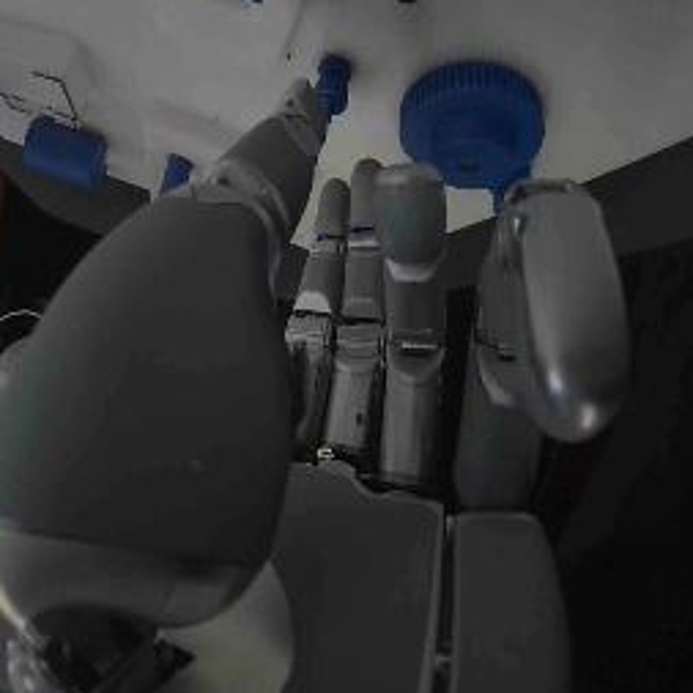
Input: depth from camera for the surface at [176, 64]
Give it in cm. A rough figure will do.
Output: 13 centimetres
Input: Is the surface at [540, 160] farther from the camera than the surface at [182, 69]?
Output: yes
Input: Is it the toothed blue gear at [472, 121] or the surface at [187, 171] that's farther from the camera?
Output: the surface at [187, 171]
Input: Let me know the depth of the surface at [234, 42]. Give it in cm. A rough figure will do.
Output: 11 centimetres
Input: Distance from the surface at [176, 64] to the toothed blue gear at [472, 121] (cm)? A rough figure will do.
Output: 13 centimetres
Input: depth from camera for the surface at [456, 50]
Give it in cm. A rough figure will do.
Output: 11 centimetres
